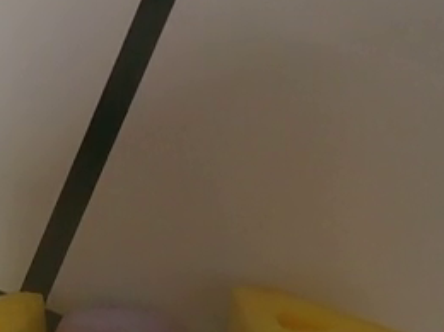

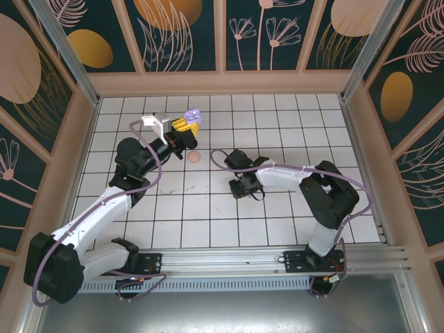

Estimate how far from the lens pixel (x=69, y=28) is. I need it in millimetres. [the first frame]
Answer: Approximately 82 millimeters
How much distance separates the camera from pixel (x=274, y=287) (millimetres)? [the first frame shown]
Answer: Approximately 97 millimeters
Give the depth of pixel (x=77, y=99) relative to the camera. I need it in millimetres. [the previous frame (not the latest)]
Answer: Approximately 85 millimeters
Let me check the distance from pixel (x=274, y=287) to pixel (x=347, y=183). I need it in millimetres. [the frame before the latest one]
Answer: Approximately 18 millimeters
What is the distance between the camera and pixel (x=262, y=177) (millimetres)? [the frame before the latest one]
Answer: Approximately 91 millimeters
